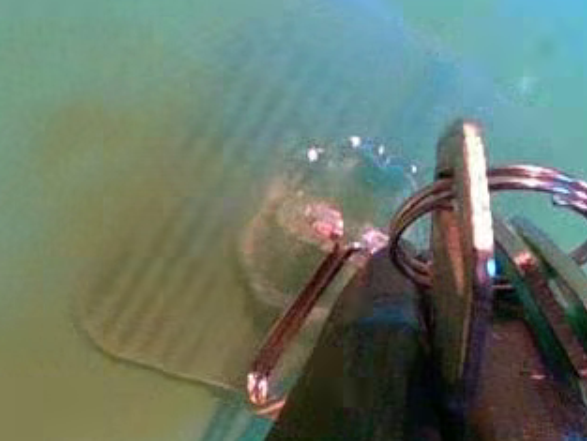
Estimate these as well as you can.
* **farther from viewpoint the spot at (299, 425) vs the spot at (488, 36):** spot at (488, 36)
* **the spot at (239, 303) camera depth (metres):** 0.106
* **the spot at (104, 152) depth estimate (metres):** 0.092
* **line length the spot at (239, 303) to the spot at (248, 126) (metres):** 0.025
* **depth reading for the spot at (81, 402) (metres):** 0.106
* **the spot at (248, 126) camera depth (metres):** 0.095
